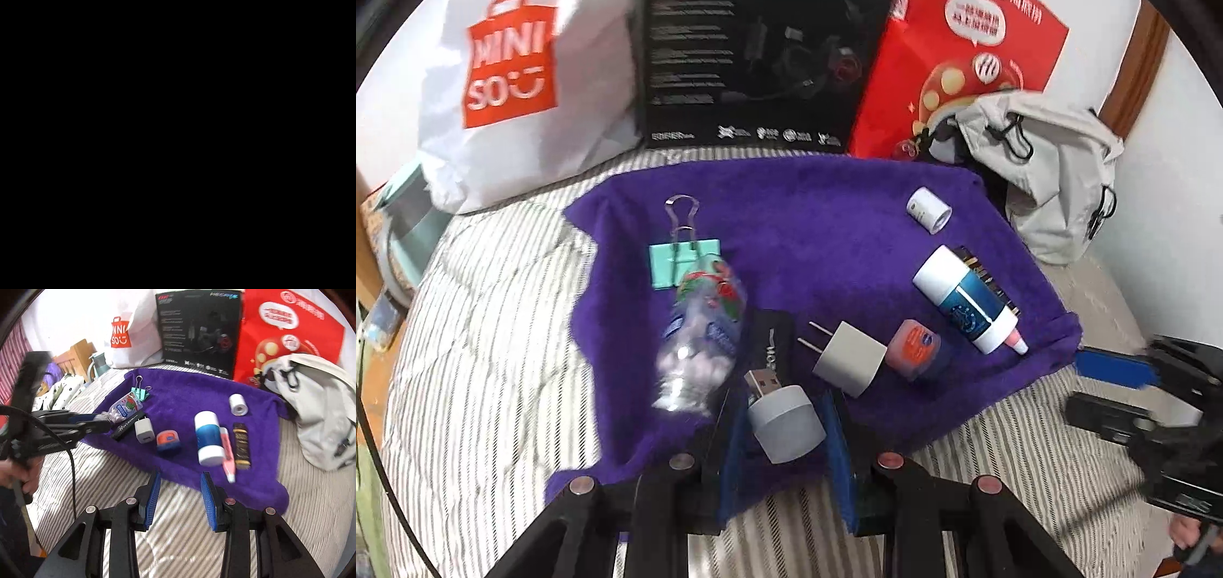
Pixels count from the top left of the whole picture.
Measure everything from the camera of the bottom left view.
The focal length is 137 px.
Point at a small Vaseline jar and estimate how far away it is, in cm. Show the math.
Position in the image: (168, 440)
Edges: (156, 442), (178, 438)
Apparent size = √((178 − 156)² + (442 − 438)²) = 22 px
Real size ≈ 3.3 cm
Distance = focal length × real size ÷ apparent size = 137 × 3.3 ÷ 22 = 20.5 cm
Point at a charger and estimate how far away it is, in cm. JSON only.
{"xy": [144, 429], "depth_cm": 20.3}
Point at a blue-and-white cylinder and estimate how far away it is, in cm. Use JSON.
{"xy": [209, 438], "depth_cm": 17.4}
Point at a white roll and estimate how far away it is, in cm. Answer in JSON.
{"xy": [238, 404], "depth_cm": 21.7}
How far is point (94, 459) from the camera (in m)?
0.213
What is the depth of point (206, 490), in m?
0.092
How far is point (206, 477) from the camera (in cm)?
10.6
